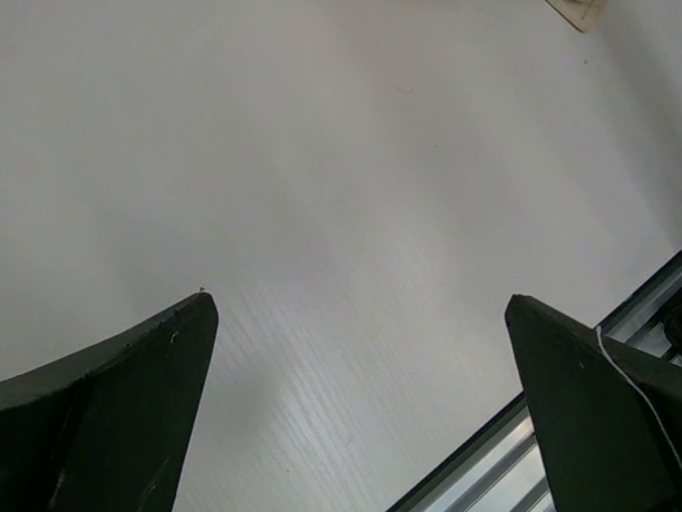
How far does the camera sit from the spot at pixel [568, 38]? ~42.9 centimetres
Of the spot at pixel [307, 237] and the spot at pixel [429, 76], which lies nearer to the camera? the spot at pixel [307, 237]
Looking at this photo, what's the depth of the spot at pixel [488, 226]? ~35.9 centimetres
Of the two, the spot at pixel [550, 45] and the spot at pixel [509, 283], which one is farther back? the spot at pixel [550, 45]
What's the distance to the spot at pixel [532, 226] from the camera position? ~37.2 centimetres
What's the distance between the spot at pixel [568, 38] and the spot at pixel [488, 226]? ~20.9 centimetres
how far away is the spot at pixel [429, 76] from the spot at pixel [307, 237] ~15.9 centimetres
